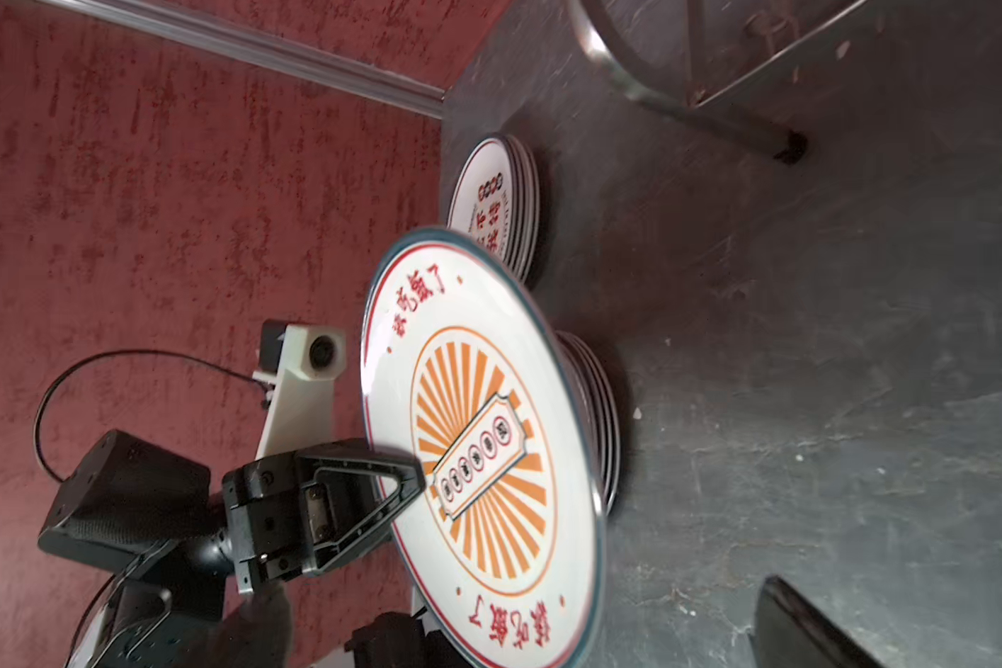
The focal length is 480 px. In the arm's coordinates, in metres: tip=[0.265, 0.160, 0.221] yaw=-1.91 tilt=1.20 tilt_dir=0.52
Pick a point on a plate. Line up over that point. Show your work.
Plate: pixel (474, 402)
Going straight down, the gripper lands at: (990, 532)
Gap right in the image: about -0.101 m
Gap up in the image: about 0.048 m
Image right, in the arm's axes = (cos(yaw), sin(yaw)) = (cos(-1.91), sin(-1.91)) = (-0.333, -0.943)
Image up, in the arm's axes = (-sin(yaw), cos(yaw)) = (0.943, -0.333)
Move = gap right * image right + gap up * image up = -0.101 * (-0.333, -0.943) + 0.048 * (0.943, -0.333) = (0.079, 0.079) m
Target = tip + move = (0.265, 0.160) + (0.079, 0.079) = (0.344, 0.239) m
Distance to move = sqrt(0.079^2 + 0.079^2) = 0.112 m
Lined up to begin with (within 0.02 m)? 0.112 >= 0.02, so no
